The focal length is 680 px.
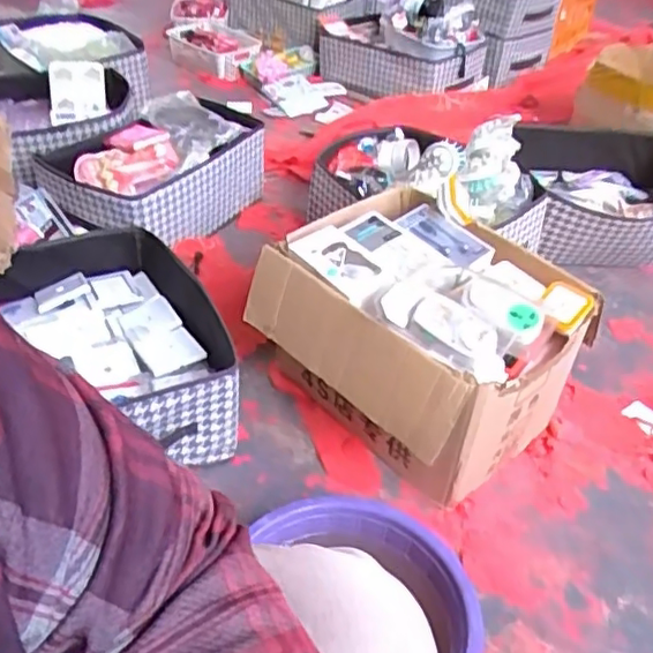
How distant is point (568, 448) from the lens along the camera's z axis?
3.556 feet

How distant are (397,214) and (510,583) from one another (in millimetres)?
568

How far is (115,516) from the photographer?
0.262 m

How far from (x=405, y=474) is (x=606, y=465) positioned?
32.2cm

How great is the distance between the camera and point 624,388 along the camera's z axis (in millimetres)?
1200

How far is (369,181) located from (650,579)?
80.4 cm

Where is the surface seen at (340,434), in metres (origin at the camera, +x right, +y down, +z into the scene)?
(0.023, 0.172, 1.091)

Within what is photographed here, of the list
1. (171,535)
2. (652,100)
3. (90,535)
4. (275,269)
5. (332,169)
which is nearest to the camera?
(90,535)

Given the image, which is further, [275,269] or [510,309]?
[275,269]

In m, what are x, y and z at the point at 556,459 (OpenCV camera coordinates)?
(0.359, 0.208, 1.067)

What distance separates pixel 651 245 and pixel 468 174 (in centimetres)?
45.1

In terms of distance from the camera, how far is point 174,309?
3.782 ft

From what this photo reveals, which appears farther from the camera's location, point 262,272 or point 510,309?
point 262,272

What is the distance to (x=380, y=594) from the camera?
37.3 cm

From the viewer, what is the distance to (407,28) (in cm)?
226.0

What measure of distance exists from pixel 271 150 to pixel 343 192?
0.537 metres

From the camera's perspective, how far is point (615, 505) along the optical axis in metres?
1.012

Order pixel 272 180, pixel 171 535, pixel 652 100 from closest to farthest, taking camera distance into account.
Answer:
pixel 171 535
pixel 652 100
pixel 272 180

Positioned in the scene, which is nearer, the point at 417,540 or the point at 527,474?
the point at 417,540

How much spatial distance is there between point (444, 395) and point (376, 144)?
0.928 meters

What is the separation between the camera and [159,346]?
3.703 ft

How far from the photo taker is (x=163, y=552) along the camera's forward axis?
28.7 centimetres

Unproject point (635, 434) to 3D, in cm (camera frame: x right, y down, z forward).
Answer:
(50.4, 17.6, 111.6)
